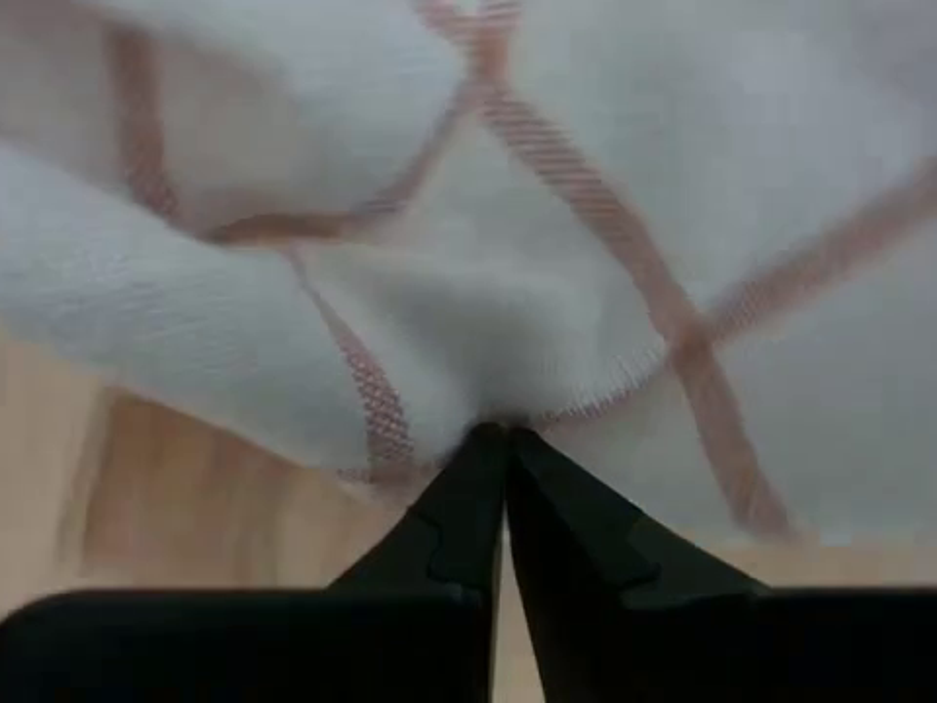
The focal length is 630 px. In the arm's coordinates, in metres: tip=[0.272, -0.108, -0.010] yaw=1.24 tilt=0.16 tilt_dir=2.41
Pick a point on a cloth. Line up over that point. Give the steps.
Cloth: at (485, 348)
Spot straight below the gripper: (506, 462)
Offset right in the picture ≈ -0.004 m
Offset up in the picture ≈ 0.022 m
Picture right, in the arm's axes = (cos(yaw), sin(yaw)) = (cos(1.24), sin(1.24)) = (0.325, 0.946)
Picture up, in the arm's axes = (-sin(yaw), cos(yaw)) = (-0.946, 0.325)
Move = offset right · picture right + offset up · picture up = -0.004 · (0.325, 0.946) + 0.022 · (-0.946, 0.325) = (-0.022, 0.003) m
Target = tip + move = (0.272, -0.108) + (-0.022, 0.003) = (0.250, -0.105) m
Distance to move = √((-0.022)² + 0.003²) = 0.022 m
Lined up to begin with (within 0.02 m)? 0.022 ≥ 0.02, so no
